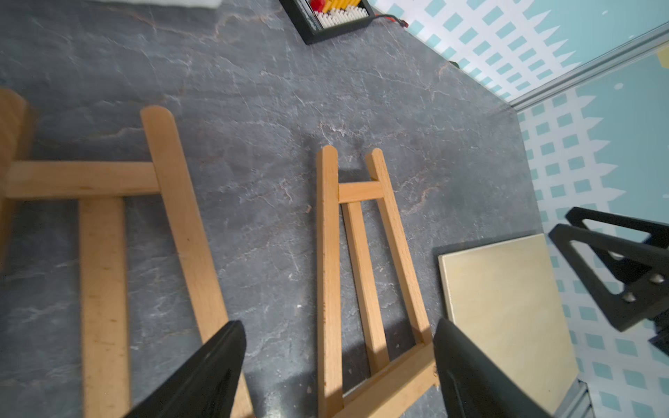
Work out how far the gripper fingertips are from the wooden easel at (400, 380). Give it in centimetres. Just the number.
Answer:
18.2
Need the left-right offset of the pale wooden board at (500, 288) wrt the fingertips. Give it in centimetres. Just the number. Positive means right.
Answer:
+29.3
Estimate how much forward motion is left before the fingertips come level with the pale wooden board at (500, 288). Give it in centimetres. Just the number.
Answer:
24.8
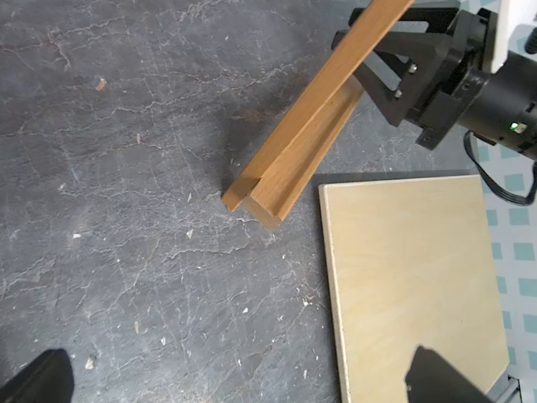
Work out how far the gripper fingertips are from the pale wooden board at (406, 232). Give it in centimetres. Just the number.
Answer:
39.6
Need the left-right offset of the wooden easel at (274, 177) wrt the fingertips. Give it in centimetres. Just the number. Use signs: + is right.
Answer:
+2.6
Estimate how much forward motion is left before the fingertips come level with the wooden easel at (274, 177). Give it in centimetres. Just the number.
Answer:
14.3
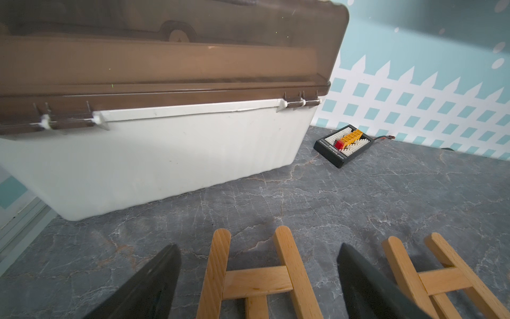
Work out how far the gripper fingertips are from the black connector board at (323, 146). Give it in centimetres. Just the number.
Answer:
29.7
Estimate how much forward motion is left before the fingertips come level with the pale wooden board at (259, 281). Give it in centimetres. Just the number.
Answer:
3.3
